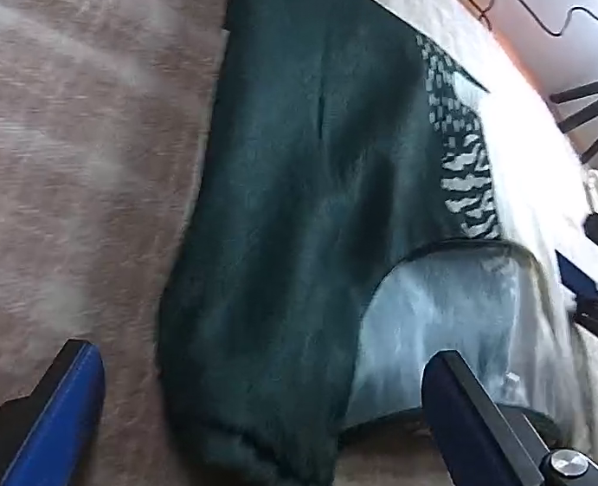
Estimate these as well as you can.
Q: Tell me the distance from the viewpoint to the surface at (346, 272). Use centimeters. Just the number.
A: 18.4
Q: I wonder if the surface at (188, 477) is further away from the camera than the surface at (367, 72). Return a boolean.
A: false
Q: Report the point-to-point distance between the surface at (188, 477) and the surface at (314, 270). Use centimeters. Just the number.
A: 7.6
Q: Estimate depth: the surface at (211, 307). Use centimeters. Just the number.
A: 14.1
